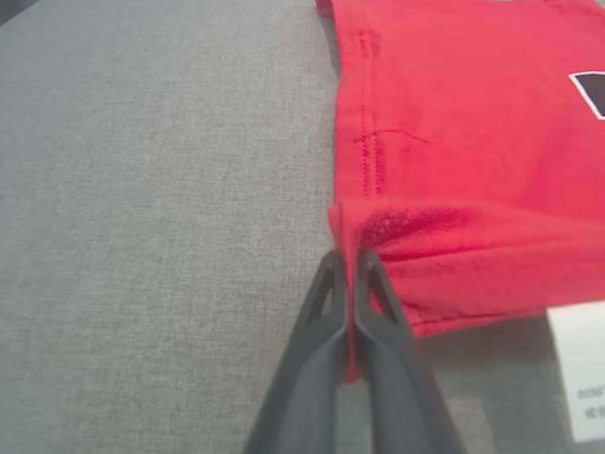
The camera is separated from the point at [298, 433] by 6.1 cm.
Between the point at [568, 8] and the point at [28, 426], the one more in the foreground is the point at [28, 426].
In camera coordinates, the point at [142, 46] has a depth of 27.3 cm.
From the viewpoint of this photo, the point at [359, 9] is 26.4 cm away.
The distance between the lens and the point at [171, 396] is 13.6 cm.
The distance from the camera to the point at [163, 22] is 29.6 cm.
